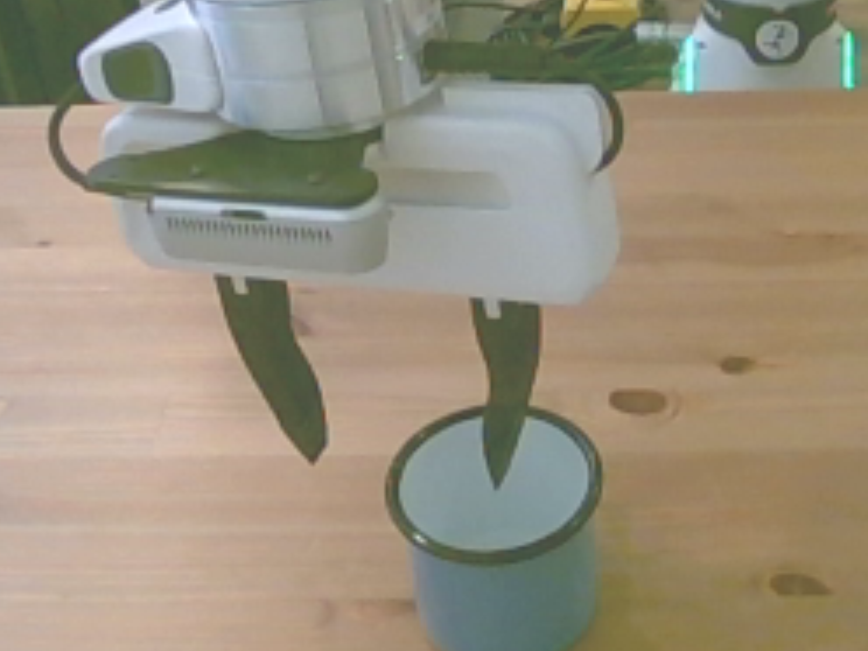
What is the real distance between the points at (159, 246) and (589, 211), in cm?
18.1
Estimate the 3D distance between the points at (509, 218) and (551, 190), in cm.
2.1
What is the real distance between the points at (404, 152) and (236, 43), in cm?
7.0
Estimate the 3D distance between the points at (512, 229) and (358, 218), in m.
0.061
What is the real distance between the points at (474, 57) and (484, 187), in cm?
4.6
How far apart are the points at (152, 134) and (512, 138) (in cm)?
14.6
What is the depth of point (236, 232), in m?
0.522
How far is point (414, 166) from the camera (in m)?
0.484
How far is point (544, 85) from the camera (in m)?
0.465
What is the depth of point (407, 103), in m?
0.474
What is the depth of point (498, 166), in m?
0.469
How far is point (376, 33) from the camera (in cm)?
45.0
